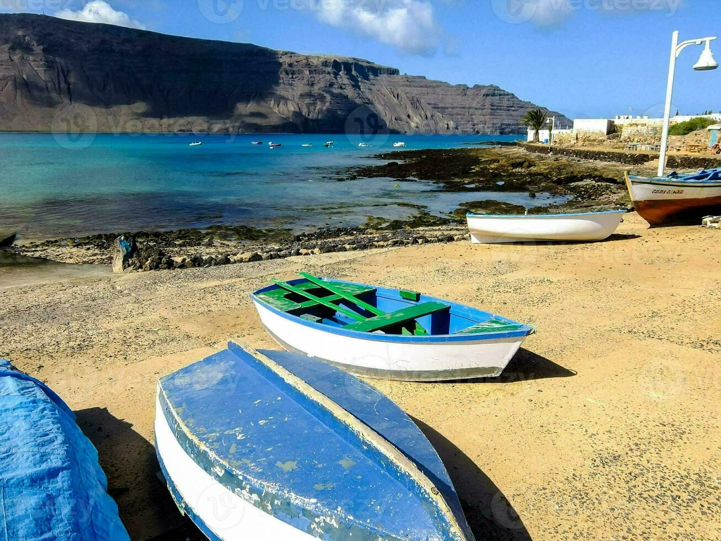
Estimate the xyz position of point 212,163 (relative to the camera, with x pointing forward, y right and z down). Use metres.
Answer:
(67.31, -20.26, -14.71)

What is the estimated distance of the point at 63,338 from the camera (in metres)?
9.36

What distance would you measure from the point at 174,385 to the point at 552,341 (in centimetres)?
638

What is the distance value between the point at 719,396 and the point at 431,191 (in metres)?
31.0

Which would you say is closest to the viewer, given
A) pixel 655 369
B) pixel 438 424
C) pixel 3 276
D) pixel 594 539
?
pixel 594 539

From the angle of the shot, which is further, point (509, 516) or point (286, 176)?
point (286, 176)

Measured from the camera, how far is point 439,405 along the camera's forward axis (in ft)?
21.8

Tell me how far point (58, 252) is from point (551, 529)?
19643 mm

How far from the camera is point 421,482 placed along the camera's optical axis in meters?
3.16

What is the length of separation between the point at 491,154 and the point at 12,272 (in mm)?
58021

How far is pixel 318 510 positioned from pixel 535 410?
4.14 metres

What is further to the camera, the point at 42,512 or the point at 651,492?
the point at 651,492

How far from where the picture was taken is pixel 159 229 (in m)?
23.5

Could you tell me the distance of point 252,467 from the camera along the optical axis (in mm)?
3623

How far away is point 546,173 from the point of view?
138 feet

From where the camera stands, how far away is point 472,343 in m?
6.46

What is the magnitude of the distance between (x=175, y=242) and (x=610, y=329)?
1691cm

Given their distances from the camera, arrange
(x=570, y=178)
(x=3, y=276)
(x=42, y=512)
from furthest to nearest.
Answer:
(x=570, y=178) > (x=3, y=276) > (x=42, y=512)

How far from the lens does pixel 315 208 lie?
29688mm

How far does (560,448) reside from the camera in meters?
5.64

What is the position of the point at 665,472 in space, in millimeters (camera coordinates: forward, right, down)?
(5188, 3217, 2136)

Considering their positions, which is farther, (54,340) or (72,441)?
(54,340)

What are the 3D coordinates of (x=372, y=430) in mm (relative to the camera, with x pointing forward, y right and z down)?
(3699, 87, 1207)
